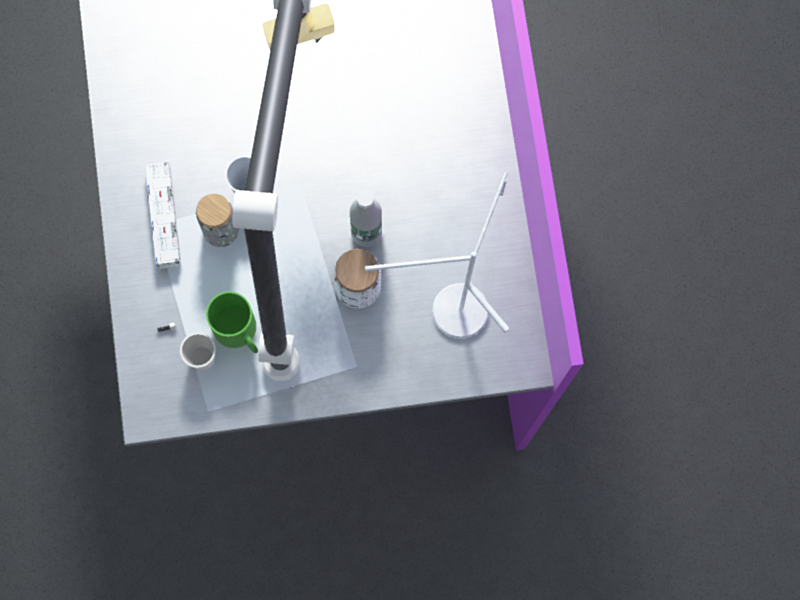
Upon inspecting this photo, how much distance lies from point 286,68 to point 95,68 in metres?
0.831

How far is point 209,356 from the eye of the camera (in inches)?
117.61

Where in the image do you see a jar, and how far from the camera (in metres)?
[216, 220], 2.902 metres

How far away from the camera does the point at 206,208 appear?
9.537ft

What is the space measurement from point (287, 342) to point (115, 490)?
3.759 ft

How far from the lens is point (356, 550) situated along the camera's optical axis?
377.2 centimetres

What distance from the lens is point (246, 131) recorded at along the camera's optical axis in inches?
121.73

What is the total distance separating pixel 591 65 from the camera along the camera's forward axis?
4.049m

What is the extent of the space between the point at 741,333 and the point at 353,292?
1.366 m

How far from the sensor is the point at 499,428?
151.22 inches

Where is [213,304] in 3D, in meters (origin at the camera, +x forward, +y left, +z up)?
(2.924, 0.344, -0.008)

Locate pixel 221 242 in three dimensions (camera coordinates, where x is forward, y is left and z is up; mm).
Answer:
(3001, 338, 109)

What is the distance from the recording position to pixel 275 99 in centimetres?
236.7

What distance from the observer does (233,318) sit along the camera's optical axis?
118.26 inches

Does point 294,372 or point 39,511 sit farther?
point 39,511

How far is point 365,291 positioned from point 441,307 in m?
0.178

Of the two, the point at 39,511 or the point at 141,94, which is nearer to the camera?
the point at 141,94

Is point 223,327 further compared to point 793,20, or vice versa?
point 793,20
